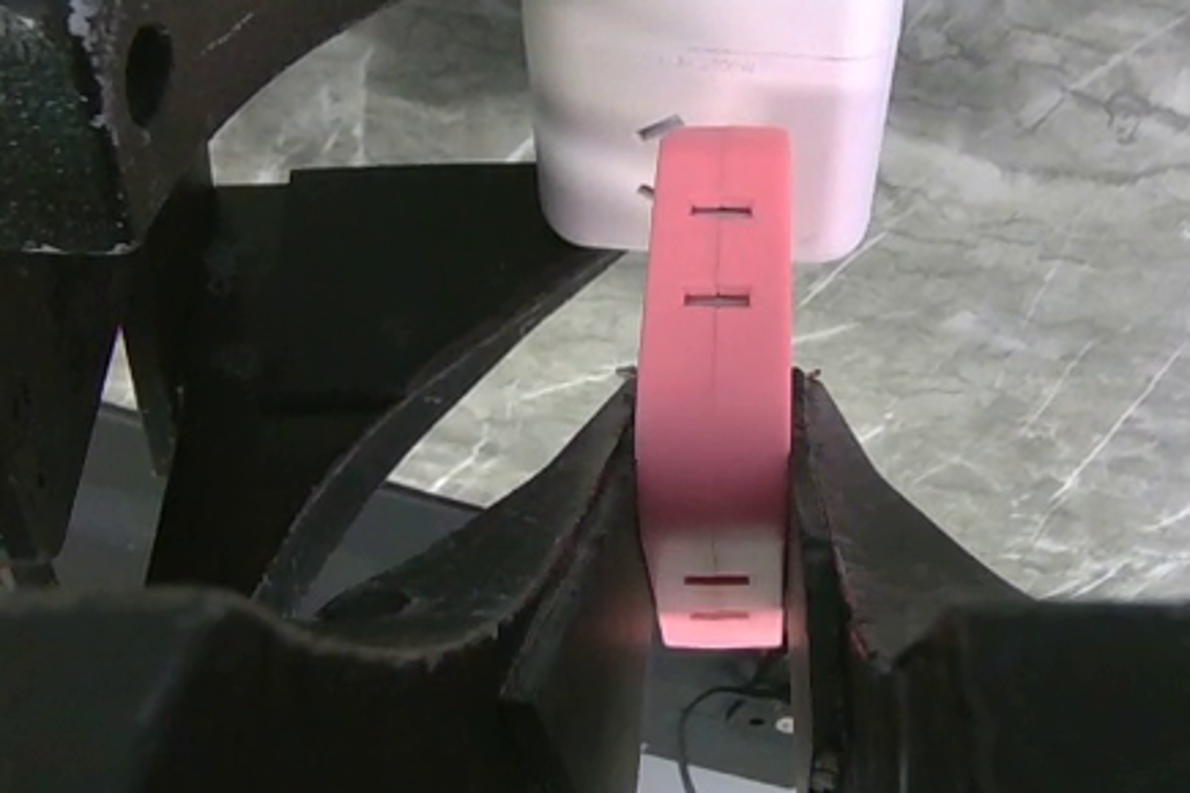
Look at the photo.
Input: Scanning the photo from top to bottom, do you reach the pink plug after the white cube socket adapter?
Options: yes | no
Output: yes
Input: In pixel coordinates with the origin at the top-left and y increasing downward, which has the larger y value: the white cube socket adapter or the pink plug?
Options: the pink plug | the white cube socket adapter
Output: the pink plug
